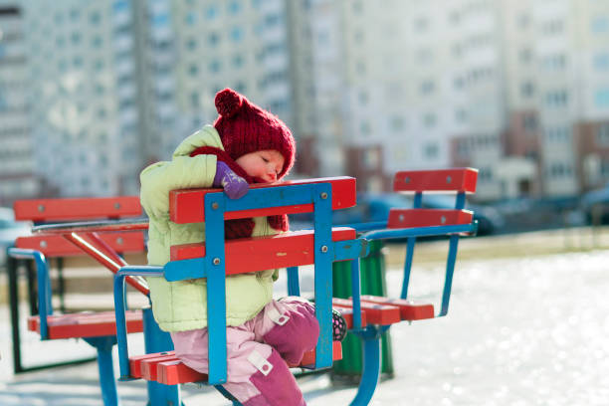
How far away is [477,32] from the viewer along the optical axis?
75125mm

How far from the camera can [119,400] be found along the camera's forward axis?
6375 mm

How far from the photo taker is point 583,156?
7206 centimetres

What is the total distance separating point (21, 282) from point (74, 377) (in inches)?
610

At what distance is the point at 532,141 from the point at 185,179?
7330cm

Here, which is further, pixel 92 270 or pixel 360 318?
pixel 92 270

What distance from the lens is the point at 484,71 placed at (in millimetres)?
74875

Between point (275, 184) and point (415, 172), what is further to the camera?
point (415, 172)

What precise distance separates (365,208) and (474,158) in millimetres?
51435

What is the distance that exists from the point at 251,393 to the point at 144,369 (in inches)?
18.7

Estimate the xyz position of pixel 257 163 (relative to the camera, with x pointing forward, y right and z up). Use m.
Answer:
(3.51, -0.17, 0.14)

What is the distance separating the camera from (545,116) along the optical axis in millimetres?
74250

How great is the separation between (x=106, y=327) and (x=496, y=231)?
103ft

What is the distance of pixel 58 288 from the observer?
7820mm

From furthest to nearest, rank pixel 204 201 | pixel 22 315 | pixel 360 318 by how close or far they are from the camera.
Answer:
pixel 22 315 → pixel 360 318 → pixel 204 201

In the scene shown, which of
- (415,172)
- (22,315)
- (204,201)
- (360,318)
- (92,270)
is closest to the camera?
(204,201)

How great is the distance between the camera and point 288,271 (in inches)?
173

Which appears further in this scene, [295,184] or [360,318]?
[360,318]

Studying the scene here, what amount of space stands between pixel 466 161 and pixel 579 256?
58.5 meters

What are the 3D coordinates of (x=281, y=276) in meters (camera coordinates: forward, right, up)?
(12.96, -0.31, -0.97)

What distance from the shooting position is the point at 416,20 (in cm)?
7962

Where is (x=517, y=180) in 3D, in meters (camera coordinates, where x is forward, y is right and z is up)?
(73.75, 16.08, 1.69)

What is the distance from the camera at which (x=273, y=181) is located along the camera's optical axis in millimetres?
3584
